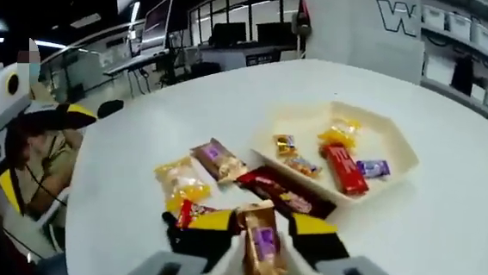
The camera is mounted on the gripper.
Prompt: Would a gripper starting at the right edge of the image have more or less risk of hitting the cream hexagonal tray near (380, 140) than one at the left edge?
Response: more

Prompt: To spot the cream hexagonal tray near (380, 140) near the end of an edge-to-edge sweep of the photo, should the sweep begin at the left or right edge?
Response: left

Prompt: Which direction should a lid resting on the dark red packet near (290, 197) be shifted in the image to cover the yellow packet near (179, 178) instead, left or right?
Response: left

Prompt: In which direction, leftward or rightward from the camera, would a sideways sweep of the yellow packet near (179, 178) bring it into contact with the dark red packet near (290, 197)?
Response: rightward

